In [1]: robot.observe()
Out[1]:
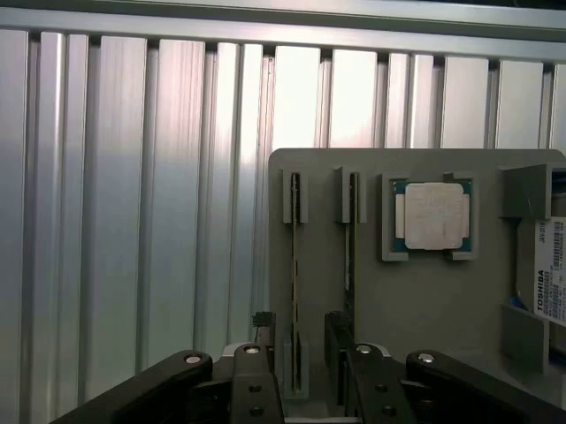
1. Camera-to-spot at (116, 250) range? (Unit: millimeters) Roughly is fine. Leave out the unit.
240
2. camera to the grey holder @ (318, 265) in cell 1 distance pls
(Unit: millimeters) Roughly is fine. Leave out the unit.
234
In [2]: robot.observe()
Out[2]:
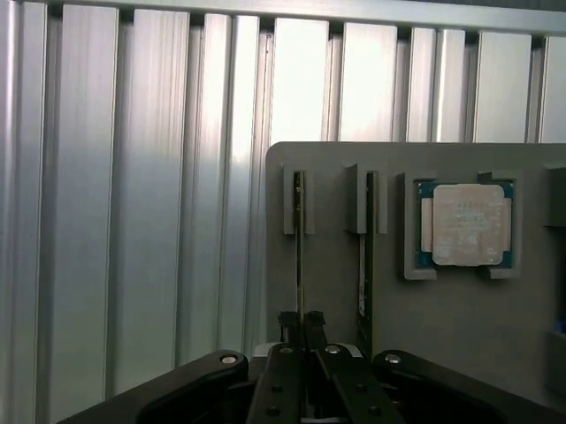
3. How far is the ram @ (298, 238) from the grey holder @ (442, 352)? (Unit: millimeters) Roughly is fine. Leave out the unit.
107
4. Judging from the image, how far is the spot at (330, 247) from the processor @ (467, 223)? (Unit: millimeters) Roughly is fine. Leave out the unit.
73
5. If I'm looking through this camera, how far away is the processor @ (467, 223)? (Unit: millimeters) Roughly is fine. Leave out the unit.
182
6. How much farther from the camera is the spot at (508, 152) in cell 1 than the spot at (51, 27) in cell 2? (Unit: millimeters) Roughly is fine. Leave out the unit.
42
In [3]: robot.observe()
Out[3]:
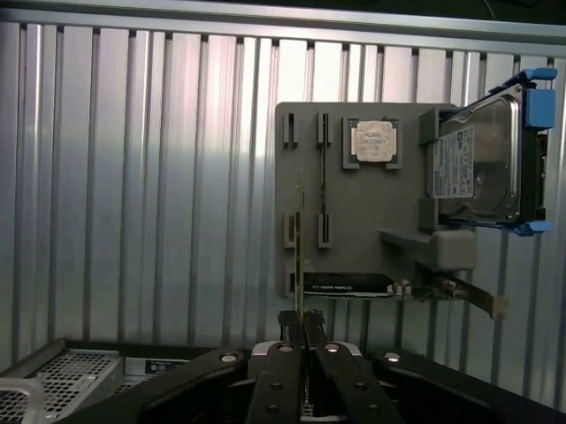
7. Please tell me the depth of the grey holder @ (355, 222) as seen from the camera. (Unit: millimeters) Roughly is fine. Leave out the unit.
387
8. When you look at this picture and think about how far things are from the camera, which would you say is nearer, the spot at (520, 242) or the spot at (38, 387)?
spot at (38, 387)
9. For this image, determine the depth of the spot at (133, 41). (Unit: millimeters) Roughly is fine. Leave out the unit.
389
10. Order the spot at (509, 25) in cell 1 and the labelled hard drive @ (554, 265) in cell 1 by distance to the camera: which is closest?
labelled hard drive @ (554, 265) in cell 1
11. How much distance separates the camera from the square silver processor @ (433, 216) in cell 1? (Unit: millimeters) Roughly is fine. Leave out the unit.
224
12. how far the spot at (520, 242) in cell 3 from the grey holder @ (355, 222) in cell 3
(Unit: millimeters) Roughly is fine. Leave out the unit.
202
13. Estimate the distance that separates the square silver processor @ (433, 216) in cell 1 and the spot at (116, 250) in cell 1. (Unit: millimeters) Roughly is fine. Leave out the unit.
215
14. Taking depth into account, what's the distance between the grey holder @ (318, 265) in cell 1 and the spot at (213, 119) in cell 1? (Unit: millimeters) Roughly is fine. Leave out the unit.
124
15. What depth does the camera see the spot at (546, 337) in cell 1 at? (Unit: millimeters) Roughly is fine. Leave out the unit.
204
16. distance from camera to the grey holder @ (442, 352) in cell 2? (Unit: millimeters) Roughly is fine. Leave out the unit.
196
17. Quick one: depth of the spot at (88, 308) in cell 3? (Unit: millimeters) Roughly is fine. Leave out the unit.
390
